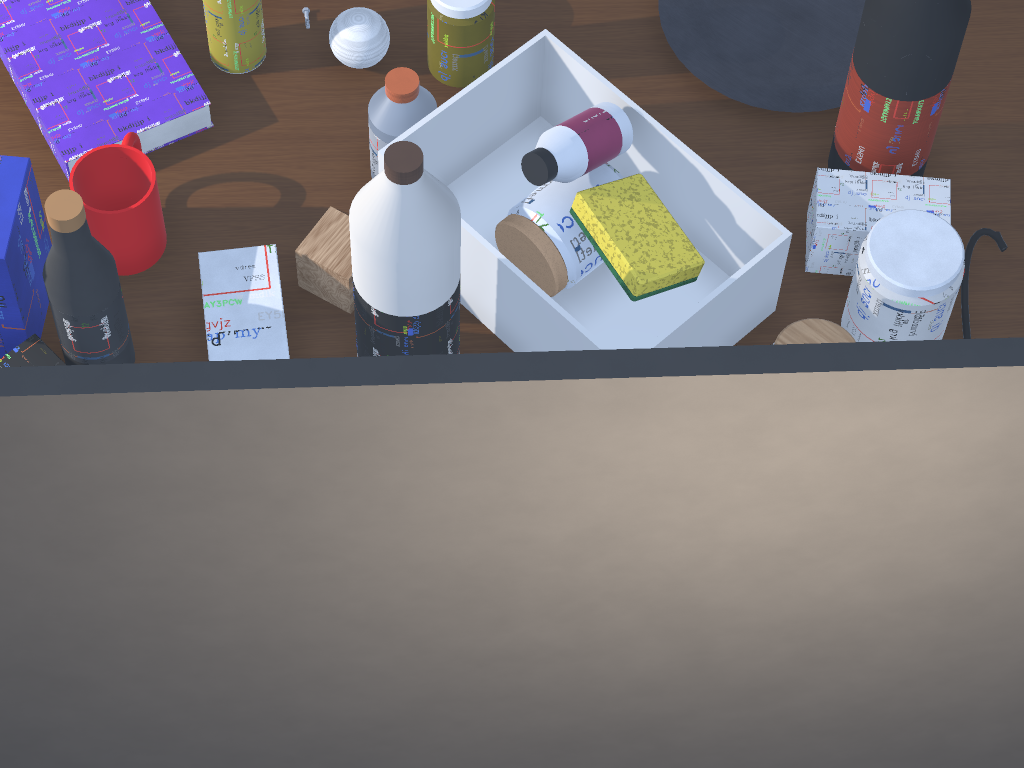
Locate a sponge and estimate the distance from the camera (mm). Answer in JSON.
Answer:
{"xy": [636, 237], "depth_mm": 1987}

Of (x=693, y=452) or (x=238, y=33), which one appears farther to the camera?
(x=238, y=33)

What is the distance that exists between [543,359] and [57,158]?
88.9 centimetres

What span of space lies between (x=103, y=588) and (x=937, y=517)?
0.56m

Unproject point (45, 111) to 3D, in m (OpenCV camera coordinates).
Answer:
(-0.424, -0.248, 2.141)

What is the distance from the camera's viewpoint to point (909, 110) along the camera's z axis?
203.0 cm

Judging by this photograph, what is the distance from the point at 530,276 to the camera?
2066 millimetres

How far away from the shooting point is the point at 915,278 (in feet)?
6.41

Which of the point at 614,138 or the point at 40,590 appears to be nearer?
the point at 40,590

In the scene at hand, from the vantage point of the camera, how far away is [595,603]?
165.4cm

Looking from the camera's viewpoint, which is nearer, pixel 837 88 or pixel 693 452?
pixel 693 452

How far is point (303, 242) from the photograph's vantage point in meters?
2.05

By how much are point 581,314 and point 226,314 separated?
1.034 feet

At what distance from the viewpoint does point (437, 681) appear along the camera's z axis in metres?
1.76

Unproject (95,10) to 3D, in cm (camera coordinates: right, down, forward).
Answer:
(-38.9, -34.9, 220.3)

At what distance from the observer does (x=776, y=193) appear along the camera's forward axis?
2.16 meters

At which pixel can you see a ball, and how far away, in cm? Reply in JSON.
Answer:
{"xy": [359, 37], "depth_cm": 217.3}

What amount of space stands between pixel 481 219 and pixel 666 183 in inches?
6.77

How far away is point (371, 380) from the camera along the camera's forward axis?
54.54 inches
